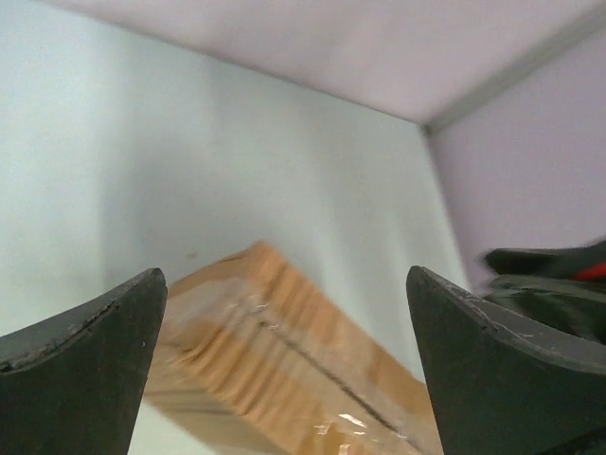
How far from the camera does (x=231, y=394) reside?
0.299 meters

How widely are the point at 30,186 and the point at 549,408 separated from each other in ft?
1.756

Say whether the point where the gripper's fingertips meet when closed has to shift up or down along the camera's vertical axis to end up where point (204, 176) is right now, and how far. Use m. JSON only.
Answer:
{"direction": "up", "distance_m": 0.093}

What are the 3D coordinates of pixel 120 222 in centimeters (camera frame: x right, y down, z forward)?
(-23.0, -0.6, 50.6)

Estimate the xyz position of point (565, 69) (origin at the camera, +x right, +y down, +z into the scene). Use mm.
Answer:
(533, -320, 833)

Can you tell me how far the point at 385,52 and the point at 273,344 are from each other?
66.2 cm

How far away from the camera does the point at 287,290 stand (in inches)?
14.36

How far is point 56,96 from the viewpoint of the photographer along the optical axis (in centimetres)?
51.5

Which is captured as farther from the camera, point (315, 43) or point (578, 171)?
point (578, 171)

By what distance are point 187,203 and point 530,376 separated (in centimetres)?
54.1

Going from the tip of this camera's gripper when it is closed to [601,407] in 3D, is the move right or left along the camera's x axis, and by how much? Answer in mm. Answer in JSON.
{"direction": "right", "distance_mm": 49}

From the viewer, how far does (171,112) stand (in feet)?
2.002

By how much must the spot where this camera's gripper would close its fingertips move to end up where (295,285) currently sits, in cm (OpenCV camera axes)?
(0.0, 3.5, 22.5)

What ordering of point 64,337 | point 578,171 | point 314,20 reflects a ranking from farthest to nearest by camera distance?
point 578,171 > point 314,20 > point 64,337

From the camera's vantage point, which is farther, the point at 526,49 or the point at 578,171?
the point at 526,49

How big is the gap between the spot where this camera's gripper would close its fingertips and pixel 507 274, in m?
0.173

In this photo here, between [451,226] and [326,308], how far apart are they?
722 mm

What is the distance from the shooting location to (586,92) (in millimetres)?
801

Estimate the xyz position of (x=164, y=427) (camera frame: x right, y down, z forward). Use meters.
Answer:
(-0.157, 0.226, 0.451)

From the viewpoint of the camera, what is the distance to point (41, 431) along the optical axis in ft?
0.242

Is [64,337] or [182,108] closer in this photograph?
[64,337]

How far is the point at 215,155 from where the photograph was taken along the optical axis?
628 millimetres

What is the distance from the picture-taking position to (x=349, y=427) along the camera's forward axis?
1.124 ft

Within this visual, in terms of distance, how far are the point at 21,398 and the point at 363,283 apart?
26.34 inches

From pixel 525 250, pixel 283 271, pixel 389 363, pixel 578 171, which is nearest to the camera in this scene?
pixel 525 250

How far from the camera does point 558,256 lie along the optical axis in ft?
0.804

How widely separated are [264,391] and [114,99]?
0.460 m
